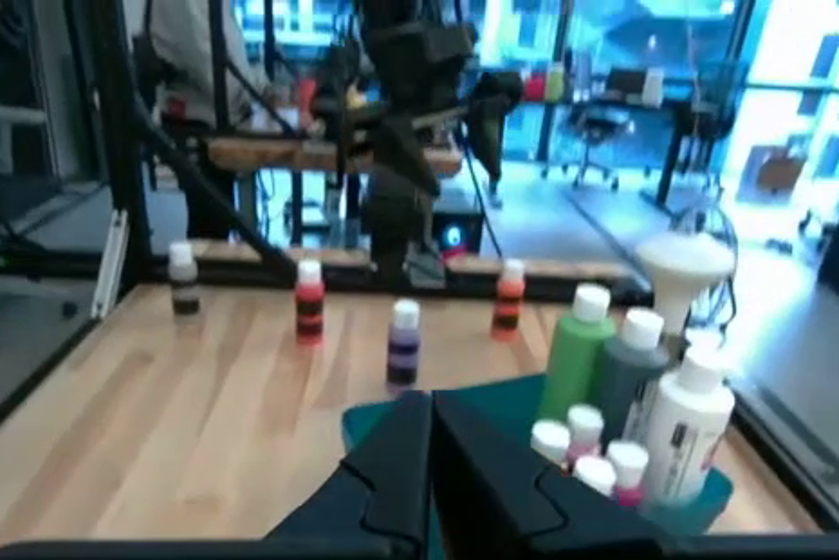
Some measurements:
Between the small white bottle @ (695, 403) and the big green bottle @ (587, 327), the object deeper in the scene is the big green bottle.
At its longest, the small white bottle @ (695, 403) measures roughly one hundred thirteen millimetres.
